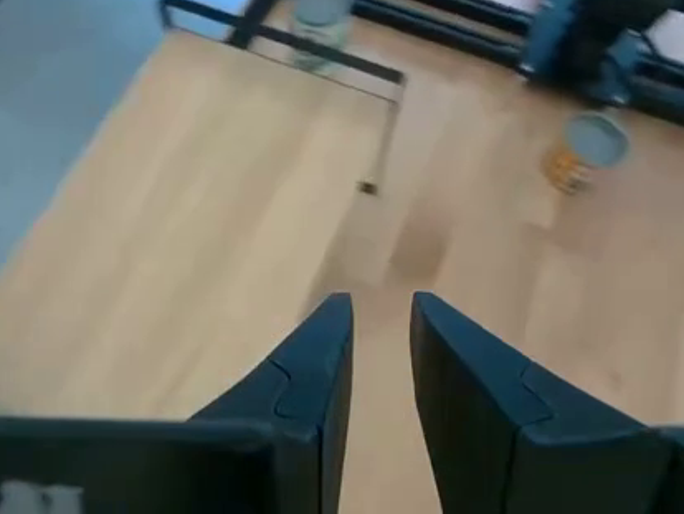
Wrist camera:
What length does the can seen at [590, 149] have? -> ~8.5 cm.
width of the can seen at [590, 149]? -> ~4.9 cm.
